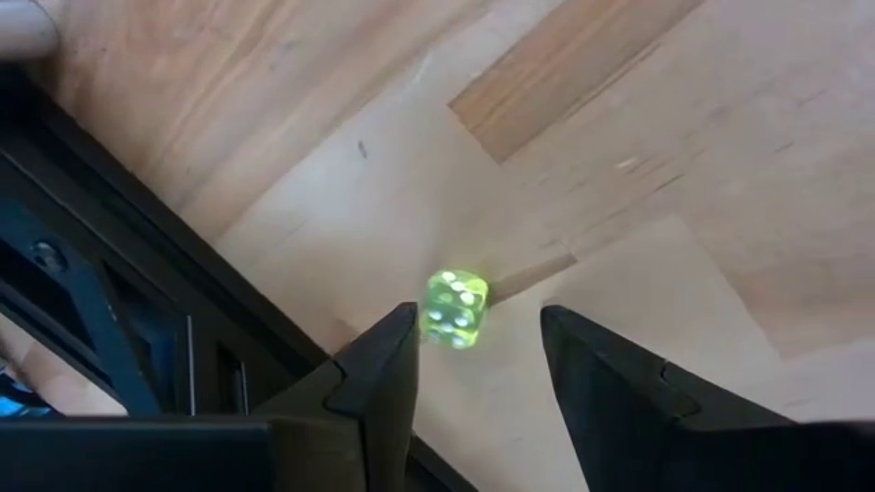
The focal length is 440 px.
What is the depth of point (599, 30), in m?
0.073
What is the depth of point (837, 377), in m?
0.096
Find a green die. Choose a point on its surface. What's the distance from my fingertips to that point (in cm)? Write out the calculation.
Where the fingertips would meet: pixel (481, 326), depth ≈ 11.0 cm
Green die: pixel (454, 309), depth ≈ 10.5 cm
Ahead = object depth - fingertip depth = 10.5 - 11.0 = -0.5 cm
Right of the fingertips ≈ -0.7 cm
Down from the fingertips ≈ -0.5 cm
Distance = √(ahead² + right² + down²) = √((-0.5)² + (-0.7)² + (-0.5)²) = 1.0 cm
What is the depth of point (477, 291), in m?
0.103
